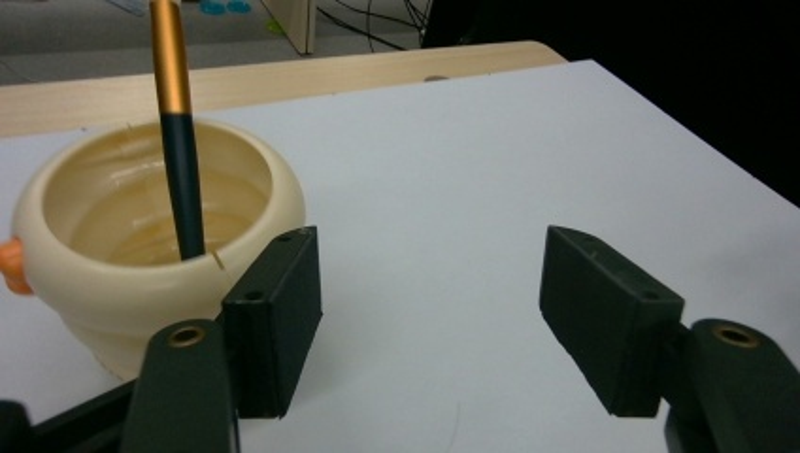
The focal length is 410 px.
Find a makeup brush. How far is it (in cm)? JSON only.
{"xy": [178, 133], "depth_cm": 16.7}
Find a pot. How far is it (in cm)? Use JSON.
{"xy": [151, 248], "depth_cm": 20.8}
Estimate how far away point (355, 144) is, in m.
0.353
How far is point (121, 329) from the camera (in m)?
0.136
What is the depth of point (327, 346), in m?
0.234
